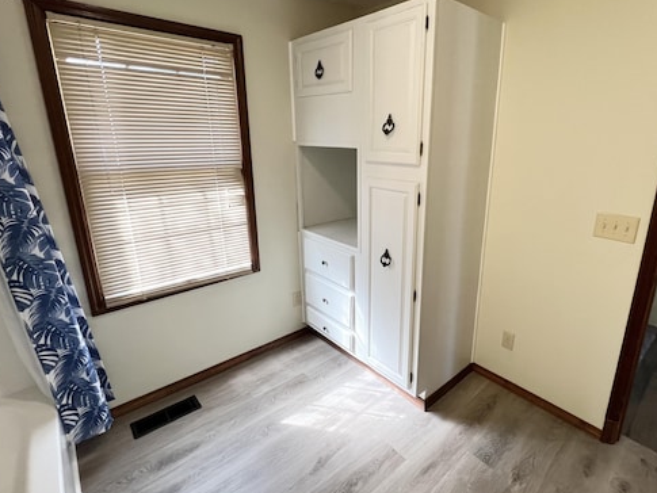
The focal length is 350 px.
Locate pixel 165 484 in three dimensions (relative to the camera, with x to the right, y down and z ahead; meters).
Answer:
(-0.71, 1.07, 1.73)

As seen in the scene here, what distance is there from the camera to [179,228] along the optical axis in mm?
2101

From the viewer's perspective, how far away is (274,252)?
8.15ft

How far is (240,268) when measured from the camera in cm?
237

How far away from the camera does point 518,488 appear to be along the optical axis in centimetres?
151

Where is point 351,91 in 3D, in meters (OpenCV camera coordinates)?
(0.14, -0.84, 1.82)

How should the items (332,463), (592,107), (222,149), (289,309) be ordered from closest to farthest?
(592,107) → (332,463) → (222,149) → (289,309)

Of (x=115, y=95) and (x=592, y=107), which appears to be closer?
(x=592, y=107)

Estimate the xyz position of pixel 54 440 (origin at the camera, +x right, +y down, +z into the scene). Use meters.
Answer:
(-1.10, 0.79, 1.61)

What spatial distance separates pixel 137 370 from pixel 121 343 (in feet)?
0.64

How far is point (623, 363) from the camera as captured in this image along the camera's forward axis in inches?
59.6

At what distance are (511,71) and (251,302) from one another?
2.11 meters

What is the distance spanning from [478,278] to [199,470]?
1.77 m

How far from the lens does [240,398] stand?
7.22 ft

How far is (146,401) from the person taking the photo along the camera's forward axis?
7.23 feet

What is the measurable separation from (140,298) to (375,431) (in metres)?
1.46

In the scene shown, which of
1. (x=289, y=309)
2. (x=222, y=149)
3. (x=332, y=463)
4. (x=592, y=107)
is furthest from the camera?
(x=289, y=309)

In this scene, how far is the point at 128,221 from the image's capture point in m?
1.95

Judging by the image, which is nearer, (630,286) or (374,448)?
(630,286)

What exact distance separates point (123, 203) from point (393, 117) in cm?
144

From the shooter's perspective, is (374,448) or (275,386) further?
(275,386)

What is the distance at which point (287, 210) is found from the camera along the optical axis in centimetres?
246

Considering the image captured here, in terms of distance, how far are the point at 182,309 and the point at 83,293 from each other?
0.48 meters
